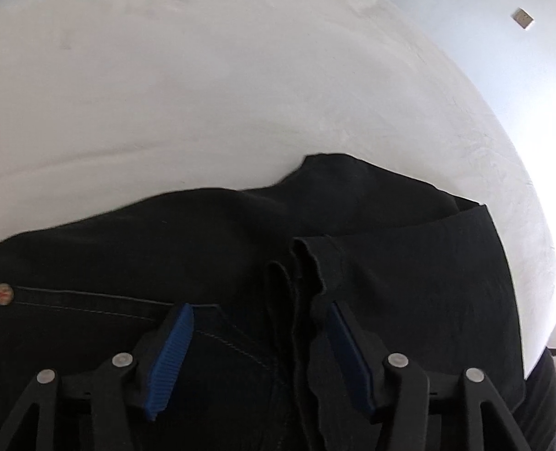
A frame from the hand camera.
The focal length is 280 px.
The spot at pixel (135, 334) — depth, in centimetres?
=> 10.7 cm
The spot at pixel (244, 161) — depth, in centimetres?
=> 19.4 cm
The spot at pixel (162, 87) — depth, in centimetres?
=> 19.9 cm
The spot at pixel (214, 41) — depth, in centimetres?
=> 24.7 cm
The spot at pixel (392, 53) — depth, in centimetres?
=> 38.8 cm
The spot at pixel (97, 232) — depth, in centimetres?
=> 12.6 cm
